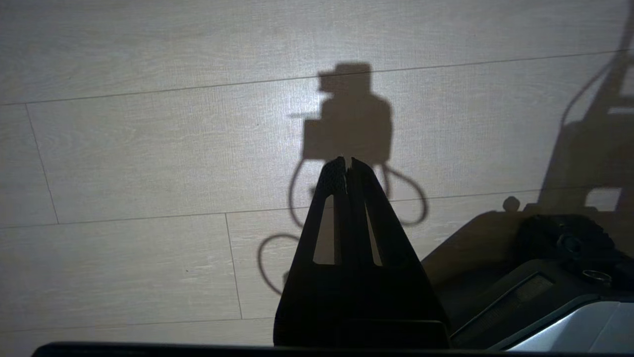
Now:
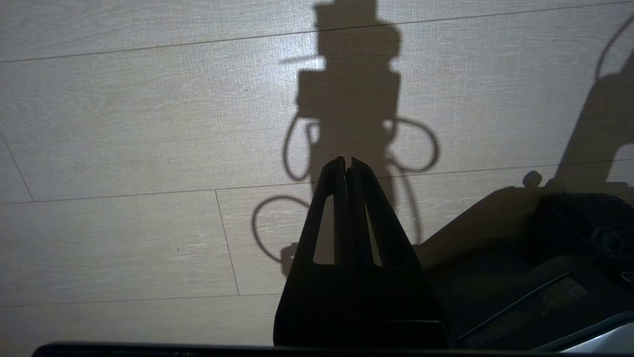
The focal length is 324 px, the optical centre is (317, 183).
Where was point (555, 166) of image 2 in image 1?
[531, 192]
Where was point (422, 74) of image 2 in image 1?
[407, 111]
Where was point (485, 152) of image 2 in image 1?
[466, 179]
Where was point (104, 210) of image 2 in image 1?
[122, 233]
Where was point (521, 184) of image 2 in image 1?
[501, 209]
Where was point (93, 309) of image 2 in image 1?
[98, 334]
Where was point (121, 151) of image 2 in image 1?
[144, 177]
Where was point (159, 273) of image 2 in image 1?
[166, 295]
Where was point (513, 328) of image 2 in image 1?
[494, 323]
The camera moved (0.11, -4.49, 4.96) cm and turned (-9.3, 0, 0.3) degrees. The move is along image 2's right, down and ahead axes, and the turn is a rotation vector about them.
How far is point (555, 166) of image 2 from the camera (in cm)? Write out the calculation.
Same point in image 1: (531, 192)
Lens distortion: small
Corrected for the turn = (531, 192) rotated by (9.3, 0, -0.3) degrees = (533, 138)
Shift in y = 138 - 166 = -28 px
Pixels from centre = 138 - 183 = -45 px
Depth = (focal length * move down - pixels from centre * move ahead) / shift = (324 * (-4.49) - (-45) * 4.96) / (-28) = (-1454.76 - (-223.2)) / (-28) = -1231.56 / (-28) = 44.0 cm
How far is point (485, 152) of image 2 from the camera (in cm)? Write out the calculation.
Same point in image 1: (466, 179)
Lens distortion: small
Corrected for the turn = (466, 179) rotated by (9.3, 0, -0.3) degrees = (468, 125)
Shift in y = 125 - 152 = -27 px
Pixels from centre = 125 - 183 = -58 px
Depth = (focal length * move down - pixels from centre * move ahead) / shift = (324 * (-4.49) - (-58) * 4.96) / (-27) = (-1454.76 - (-287.68)) / (-27) = -1167.08 / (-27) = 43.2 cm
